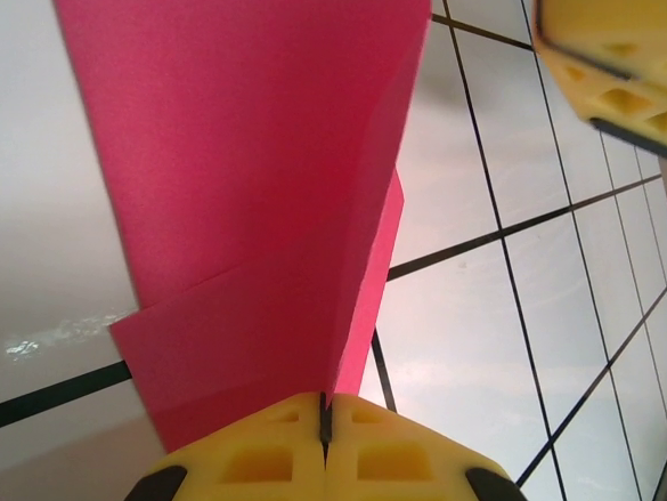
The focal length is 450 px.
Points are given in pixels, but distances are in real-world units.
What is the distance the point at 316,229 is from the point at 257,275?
0.019m

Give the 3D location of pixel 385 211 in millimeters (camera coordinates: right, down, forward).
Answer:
(18, -13, 153)

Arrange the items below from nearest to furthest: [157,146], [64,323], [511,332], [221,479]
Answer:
[221,479]
[64,323]
[157,146]
[511,332]

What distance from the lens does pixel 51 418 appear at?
0.261 feet

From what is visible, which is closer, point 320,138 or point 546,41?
point 546,41

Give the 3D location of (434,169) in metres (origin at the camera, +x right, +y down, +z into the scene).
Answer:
(0.040, -0.032, 0.180)

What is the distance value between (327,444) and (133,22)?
0.101 m

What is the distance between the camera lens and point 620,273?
0.331 meters

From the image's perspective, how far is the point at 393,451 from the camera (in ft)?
0.235

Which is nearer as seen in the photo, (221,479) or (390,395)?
(221,479)

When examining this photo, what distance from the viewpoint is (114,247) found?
0.301ft

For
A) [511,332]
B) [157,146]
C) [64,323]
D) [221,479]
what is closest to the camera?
[221,479]

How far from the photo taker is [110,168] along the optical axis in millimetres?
94

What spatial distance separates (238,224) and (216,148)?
0.020 m

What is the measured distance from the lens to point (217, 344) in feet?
0.334

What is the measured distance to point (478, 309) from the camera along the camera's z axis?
0.611 feet

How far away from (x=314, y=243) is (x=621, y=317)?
0.292m

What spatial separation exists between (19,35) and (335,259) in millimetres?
82

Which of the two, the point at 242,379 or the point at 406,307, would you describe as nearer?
the point at 242,379

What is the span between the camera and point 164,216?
10.3 centimetres

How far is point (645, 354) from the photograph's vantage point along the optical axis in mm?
342

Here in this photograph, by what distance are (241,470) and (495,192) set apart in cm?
17.9

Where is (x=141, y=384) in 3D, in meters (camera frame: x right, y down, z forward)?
(-0.040, 0.028, 0.091)
